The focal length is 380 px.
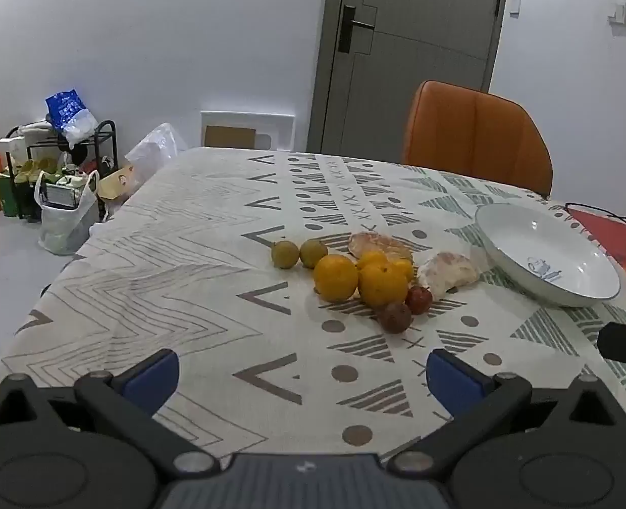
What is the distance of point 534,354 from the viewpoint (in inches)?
11.01

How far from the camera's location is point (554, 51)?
113.2 centimetres

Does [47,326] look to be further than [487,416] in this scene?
Yes

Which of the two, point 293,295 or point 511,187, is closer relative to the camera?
point 293,295

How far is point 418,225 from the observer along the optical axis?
0.440 meters

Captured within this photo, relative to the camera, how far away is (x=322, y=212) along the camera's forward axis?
0.438 m

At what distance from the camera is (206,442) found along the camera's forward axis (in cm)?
18.6

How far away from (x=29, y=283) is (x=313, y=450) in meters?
1.634

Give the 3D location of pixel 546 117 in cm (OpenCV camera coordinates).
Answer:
(95.7, -56.6, 124.8)

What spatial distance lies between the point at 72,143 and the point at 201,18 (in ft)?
2.802

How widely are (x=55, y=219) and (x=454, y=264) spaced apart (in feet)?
5.579

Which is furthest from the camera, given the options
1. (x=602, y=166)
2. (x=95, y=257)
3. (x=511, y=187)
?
(x=602, y=166)

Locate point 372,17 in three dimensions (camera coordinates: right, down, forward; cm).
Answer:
(28.2, -110.6, 149.3)

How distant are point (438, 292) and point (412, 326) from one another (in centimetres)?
5.0

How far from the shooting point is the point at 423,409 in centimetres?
22.7

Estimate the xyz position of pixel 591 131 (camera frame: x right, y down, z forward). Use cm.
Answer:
(97.9, -43.8, 99.9)

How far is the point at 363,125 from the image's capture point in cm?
177.0

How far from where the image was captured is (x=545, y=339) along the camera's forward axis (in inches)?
11.65

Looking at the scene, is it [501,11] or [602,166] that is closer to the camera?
[602,166]

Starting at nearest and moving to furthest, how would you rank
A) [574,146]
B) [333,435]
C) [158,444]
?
[158,444] < [333,435] < [574,146]

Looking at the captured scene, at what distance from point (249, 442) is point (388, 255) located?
0.230 m

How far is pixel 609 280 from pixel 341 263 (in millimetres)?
346

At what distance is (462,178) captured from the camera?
655 millimetres
